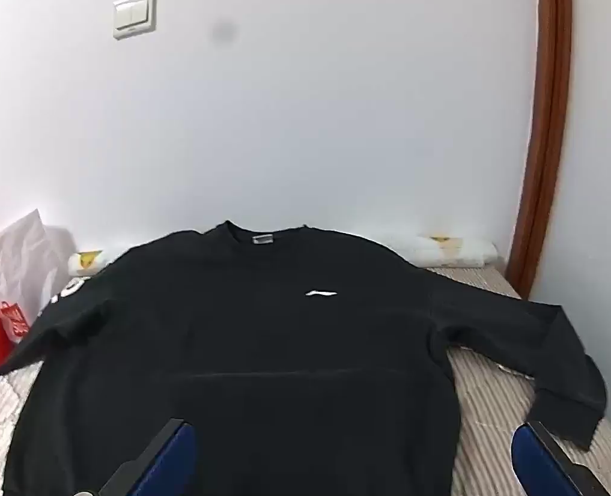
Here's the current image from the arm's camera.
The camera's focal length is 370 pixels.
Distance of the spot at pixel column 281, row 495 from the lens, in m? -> 0.287 m.
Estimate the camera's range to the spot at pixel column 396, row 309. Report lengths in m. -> About 0.562 m from the camera.
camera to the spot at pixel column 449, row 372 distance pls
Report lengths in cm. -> I'd estimate 42.1 cm.
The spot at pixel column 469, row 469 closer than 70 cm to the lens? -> Yes.
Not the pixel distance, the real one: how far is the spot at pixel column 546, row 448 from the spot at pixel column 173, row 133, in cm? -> roughly 74.9 cm
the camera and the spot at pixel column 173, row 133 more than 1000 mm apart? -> No.
